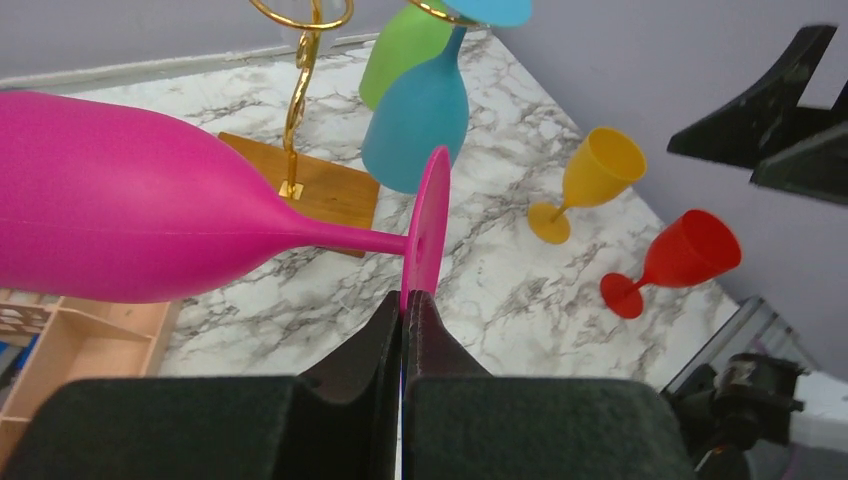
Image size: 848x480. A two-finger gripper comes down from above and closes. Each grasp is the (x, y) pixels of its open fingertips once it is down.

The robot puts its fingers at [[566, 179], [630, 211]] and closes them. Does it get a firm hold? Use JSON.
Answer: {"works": false, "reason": "slips"}

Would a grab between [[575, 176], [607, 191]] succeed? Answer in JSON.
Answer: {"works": false, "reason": "too_narrow"}

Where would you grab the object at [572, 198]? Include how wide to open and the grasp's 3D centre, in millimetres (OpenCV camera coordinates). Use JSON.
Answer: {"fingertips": [[569, 152], [622, 198]], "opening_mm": 90, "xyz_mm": [219, -92, 564]}

